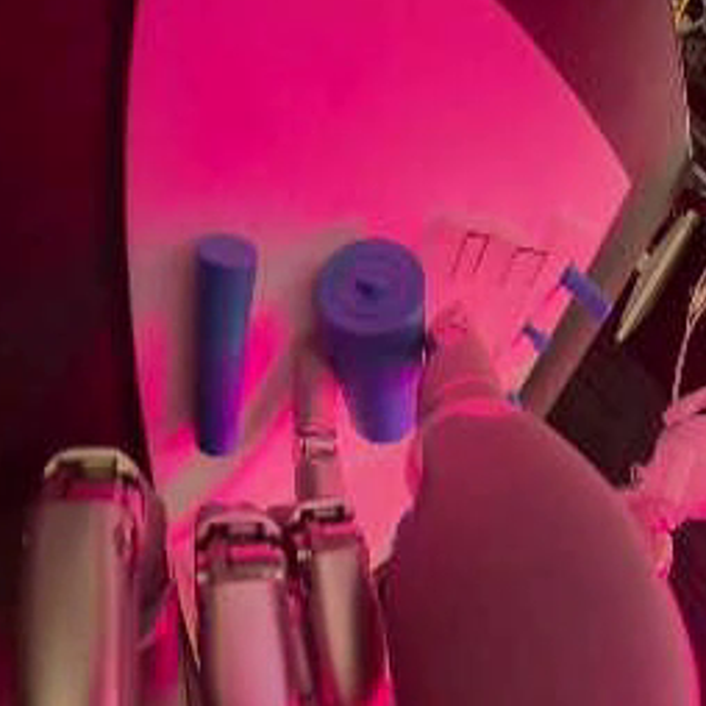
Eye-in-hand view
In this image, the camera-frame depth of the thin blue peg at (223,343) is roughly 88 mm.
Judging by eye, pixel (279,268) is 110 mm from the camera.
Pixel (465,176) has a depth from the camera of 142 mm.
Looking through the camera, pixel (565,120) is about 167 mm away.
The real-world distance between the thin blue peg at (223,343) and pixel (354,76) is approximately 65 mm.
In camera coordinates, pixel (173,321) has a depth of 94 mm.
